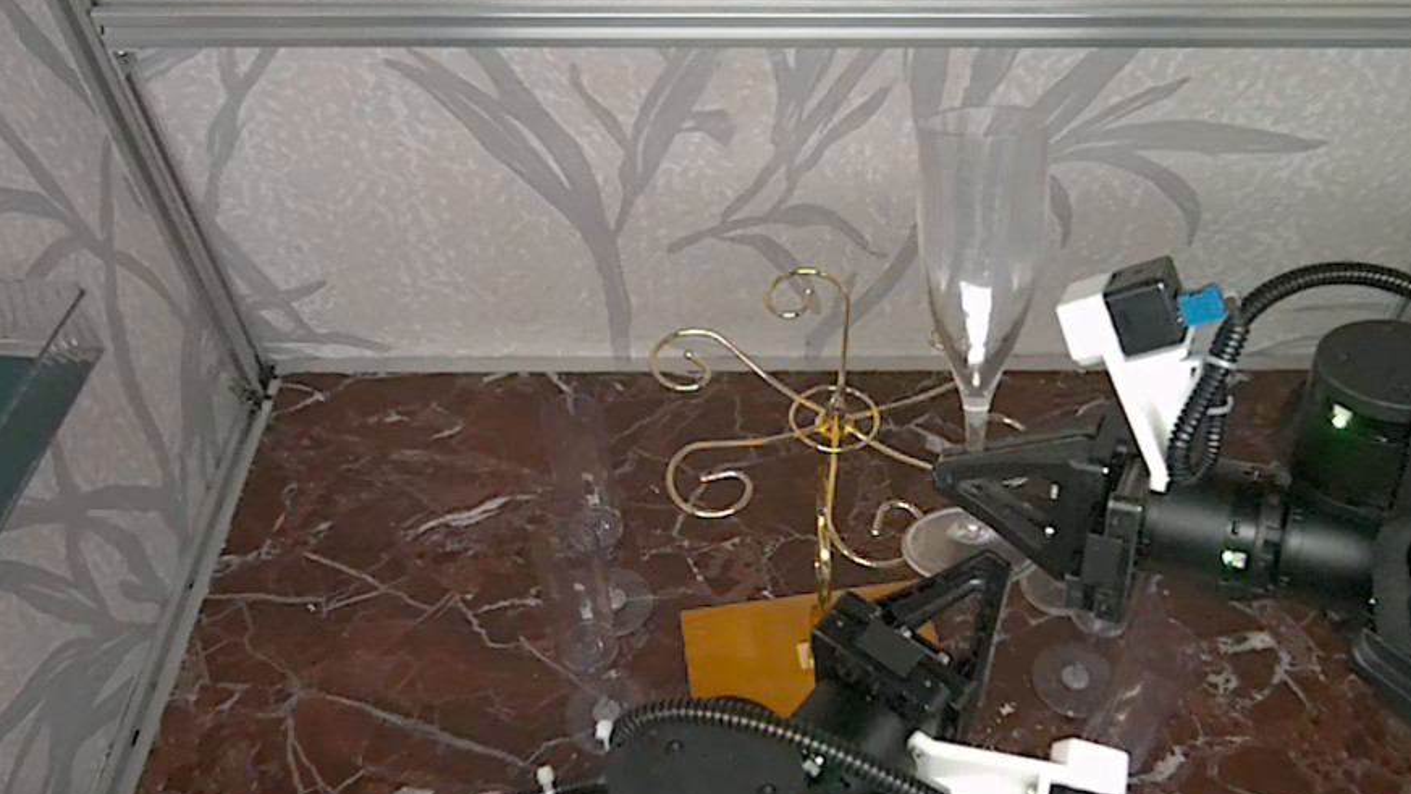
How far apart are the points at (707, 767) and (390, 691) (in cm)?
65.7
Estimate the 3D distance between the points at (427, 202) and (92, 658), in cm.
49.6
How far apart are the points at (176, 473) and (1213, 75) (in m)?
1.026
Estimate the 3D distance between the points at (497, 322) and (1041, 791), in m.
0.905
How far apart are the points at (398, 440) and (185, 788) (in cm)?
38.3
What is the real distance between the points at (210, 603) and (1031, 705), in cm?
72.2
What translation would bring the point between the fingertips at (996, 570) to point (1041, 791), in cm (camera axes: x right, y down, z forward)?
0.3, 8.4, -8.2
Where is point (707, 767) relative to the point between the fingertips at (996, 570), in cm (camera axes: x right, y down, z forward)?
-13.1, 5.7, -14.9
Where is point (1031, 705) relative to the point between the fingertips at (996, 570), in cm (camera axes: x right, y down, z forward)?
11.1, 14.8, 42.0
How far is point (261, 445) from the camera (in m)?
1.177
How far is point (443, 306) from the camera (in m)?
1.219
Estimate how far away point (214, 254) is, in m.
1.141
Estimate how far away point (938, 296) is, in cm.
52.8
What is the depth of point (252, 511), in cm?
112.7
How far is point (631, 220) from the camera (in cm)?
115.0
